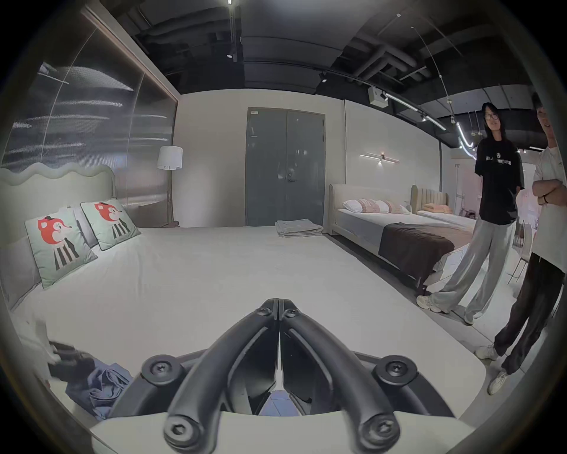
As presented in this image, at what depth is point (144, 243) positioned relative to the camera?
819 mm

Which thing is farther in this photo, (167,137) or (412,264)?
(167,137)

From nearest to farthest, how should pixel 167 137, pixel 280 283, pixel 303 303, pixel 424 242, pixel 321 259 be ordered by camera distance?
pixel 303 303 → pixel 280 283 → pixel 321 259 → pixel 424 242 → pixel 167 137

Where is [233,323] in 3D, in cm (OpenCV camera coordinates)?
(-12.0, 23.0, 35.0)

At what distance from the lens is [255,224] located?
9.690 ft

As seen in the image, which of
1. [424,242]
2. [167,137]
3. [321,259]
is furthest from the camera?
[167,137]

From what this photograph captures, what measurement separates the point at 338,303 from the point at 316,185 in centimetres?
276.3

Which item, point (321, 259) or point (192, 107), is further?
point (192, 107)

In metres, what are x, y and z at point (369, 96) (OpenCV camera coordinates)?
(1.928, -2.951, 2.682)

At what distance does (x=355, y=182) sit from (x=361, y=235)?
1466 millimetres

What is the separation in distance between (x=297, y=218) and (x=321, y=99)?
241.3 cm

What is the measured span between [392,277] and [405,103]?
313.0cm

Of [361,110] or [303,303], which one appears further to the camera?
[361,110]

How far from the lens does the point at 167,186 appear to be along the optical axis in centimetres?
233.8

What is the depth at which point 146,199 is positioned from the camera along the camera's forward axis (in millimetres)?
1772

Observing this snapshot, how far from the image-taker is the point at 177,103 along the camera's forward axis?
216.0cm

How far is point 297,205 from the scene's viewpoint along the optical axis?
3.001m

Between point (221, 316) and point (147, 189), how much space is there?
236.9 centimetres

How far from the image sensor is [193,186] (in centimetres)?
260.1

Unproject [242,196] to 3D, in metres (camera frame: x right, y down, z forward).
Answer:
(-0.705, -0.541, 2.802)

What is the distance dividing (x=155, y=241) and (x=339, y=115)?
11.579 feet

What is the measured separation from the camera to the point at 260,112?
250.3 cm

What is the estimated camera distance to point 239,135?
8.370ft
